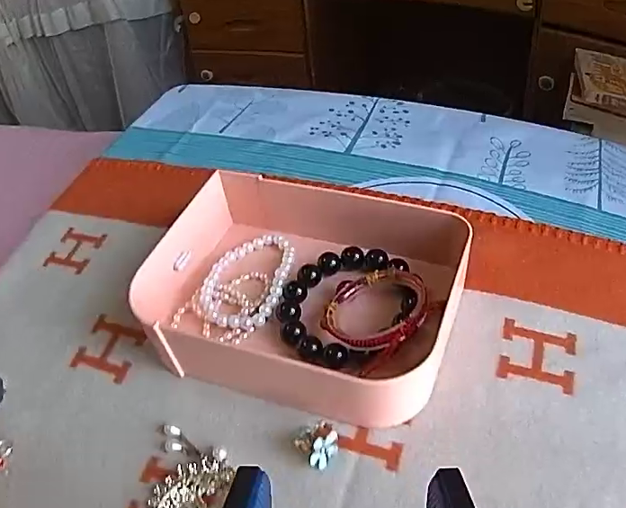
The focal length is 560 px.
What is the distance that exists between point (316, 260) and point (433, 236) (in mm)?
80

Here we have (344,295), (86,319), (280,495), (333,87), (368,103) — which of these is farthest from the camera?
(333,87)

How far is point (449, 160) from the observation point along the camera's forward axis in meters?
0.446

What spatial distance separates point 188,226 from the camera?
357 mm

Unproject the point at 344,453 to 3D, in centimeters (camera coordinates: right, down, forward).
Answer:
(1.6, 10.3, 27.2)

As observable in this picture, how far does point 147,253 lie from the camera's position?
404mm

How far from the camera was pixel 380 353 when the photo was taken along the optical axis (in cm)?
30.0

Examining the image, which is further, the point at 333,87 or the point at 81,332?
the point at 333,87

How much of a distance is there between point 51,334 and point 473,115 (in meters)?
0.407

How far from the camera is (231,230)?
40.4 cm

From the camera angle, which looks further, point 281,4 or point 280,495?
point 281,4

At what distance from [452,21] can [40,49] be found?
113.1 cm

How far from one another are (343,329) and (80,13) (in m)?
1.333

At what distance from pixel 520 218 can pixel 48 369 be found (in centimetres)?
35.1

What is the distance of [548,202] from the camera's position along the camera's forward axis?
39.8cm

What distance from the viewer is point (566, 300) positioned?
0.327 m

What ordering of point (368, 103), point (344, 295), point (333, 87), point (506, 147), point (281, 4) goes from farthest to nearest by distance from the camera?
1. point (333, 87)
2. point (281, 4)
3. point (368, 103)
4. point (506, 147)
5. point (344, 295)

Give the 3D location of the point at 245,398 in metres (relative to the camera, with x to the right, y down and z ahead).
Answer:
(-0.039, 0.081, 0.304)

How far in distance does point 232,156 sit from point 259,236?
0.384 feet

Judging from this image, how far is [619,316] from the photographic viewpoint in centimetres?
31.3

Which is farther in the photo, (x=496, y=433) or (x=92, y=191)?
(x=92, y=191)

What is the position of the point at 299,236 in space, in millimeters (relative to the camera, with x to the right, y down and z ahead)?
(-10, -13, 392)

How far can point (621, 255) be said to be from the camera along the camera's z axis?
0.349 meters
